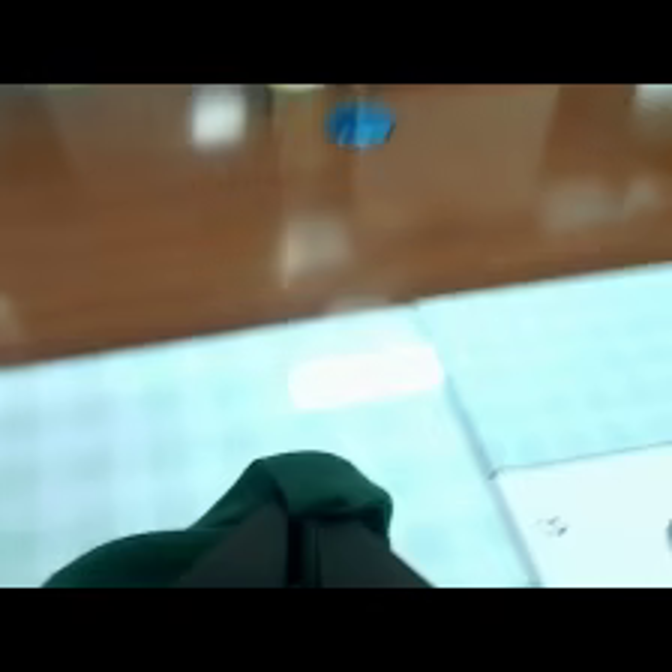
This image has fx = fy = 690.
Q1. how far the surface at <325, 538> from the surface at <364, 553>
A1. 0.5 inches

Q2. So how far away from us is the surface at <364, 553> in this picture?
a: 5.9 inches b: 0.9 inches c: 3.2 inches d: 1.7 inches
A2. a

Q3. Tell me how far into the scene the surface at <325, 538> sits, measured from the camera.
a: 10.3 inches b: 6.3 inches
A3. b

